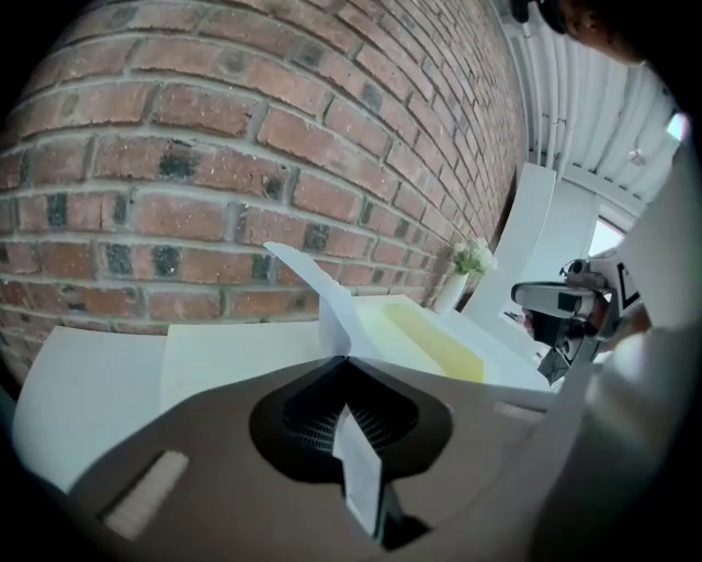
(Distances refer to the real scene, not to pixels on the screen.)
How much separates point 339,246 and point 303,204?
0.304 ft

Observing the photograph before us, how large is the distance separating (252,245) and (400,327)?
37.1cm

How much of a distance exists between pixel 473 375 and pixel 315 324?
360 millimetres

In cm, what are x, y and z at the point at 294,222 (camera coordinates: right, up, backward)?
(-7.5, 7.6, -21.1)

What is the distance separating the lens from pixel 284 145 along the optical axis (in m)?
0.155

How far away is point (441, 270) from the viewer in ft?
1.989

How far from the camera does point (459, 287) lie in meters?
0.562

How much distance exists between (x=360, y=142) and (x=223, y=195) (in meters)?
0.197

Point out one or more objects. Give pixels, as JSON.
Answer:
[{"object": "paper", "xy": [324, 293]}]

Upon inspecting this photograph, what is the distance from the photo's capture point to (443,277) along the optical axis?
66.3 centimetres

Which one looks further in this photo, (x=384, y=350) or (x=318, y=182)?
(x=384, y=350)

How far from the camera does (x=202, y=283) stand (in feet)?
0.563

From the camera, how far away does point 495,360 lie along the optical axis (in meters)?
0.411

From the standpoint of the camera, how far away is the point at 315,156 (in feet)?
0.595

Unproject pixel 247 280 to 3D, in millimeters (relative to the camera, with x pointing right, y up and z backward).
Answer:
(-142, -3, -209)

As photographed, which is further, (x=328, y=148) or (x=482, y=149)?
(x=482, y=149)

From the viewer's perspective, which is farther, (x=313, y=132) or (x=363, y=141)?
(x=363, y=141)

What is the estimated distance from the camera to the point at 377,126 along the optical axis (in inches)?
7.89
